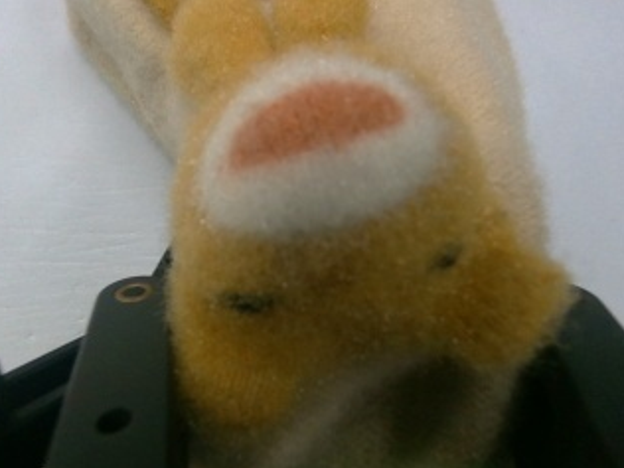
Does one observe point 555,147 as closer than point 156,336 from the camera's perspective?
No

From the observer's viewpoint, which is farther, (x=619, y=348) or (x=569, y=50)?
(x=569, y=50)

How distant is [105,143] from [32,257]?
36 mm

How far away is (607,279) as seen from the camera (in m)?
0.117

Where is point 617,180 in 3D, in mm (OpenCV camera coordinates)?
(86, -15, 123)

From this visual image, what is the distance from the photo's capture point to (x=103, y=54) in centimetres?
10.8

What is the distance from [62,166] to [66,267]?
28mm

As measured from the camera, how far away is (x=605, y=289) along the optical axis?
0.117 meters

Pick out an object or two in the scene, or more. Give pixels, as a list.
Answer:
- glove (352,285)

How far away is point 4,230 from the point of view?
108 mm

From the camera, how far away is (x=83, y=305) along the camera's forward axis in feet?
0.348

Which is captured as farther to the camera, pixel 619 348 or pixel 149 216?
pixel 149 216

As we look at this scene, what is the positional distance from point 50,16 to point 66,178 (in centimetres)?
5.1

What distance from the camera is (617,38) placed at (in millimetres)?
133

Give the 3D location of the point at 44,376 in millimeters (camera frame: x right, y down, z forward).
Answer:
(-45, 24, 69)

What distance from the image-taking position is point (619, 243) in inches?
4.70

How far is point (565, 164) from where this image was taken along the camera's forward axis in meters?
0.123
